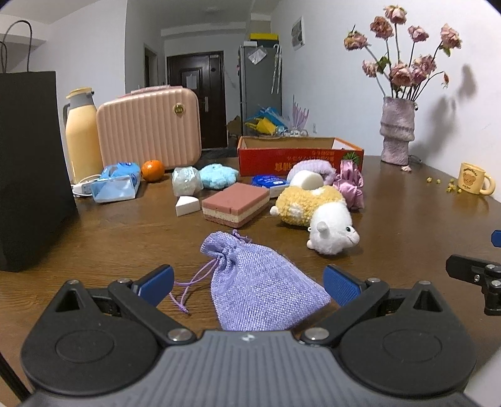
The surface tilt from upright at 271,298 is 61°.
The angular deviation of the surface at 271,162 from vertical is 2°.
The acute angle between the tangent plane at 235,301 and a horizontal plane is 37°.
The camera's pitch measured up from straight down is 66°.
